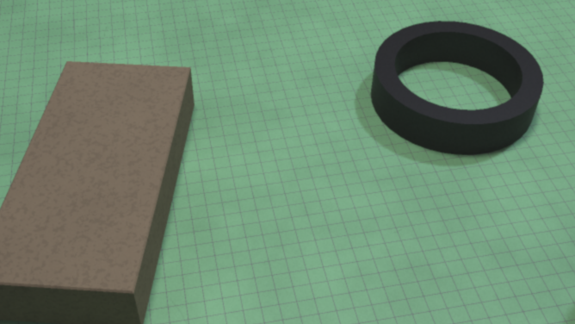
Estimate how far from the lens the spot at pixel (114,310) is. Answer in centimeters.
32.3

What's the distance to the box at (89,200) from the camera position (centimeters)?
34.9

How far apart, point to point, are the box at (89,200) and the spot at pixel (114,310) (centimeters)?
5.8

